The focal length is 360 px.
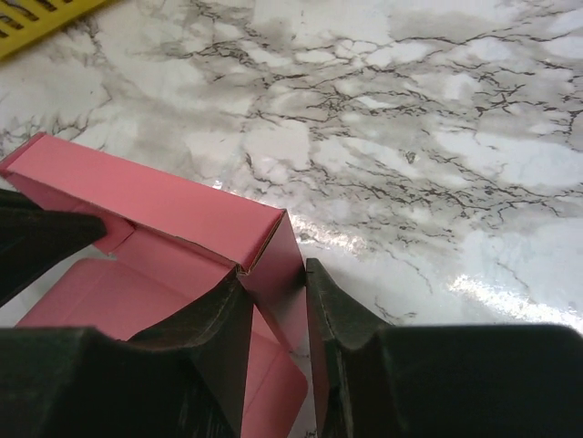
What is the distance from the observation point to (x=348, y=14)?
216mm

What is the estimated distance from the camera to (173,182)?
12.6 centimetres

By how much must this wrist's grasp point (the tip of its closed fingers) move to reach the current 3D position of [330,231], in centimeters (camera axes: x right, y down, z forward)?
(2.5, -1.4, 4.1)

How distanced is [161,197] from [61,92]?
0.695ft

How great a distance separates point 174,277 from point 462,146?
16.6 cm

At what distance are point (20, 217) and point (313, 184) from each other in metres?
0.141

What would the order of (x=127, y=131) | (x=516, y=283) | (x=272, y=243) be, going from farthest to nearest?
(x=127, y=131), (x=516, y=283), (x=272, y=243)

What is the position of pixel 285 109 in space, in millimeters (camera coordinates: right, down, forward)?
(-5, -67, 213)

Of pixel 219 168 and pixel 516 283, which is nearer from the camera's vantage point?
pixel 516 283

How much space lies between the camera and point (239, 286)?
113 mm

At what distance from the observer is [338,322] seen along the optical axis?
8.3 cm

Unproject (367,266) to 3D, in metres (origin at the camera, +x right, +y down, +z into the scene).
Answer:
(0.037, 0.023, 0.182)

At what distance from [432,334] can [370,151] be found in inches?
6.68

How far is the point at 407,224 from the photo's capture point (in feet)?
0.594

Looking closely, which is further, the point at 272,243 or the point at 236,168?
the point at 236,168

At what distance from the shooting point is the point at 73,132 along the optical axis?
0.830ft

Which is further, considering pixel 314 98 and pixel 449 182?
pixel 314 98

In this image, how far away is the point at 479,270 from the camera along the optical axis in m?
0.168

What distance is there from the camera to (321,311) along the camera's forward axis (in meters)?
0.090

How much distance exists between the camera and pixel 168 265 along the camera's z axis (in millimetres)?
198

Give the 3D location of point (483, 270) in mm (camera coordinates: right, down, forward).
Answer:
(89, 23, 168)

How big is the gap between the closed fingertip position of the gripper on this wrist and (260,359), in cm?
4.6

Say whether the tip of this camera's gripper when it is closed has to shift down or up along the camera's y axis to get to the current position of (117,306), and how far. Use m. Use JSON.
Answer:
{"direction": "down", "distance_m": 0.026}

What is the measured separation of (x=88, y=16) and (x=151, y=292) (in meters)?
0.229

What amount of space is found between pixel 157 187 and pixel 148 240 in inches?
3.70

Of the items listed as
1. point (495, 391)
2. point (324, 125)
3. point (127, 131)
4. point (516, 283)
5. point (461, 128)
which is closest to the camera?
point (495, 391)

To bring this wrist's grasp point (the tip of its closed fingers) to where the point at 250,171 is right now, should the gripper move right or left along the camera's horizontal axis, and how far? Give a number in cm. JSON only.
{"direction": "left", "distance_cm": 2.0}
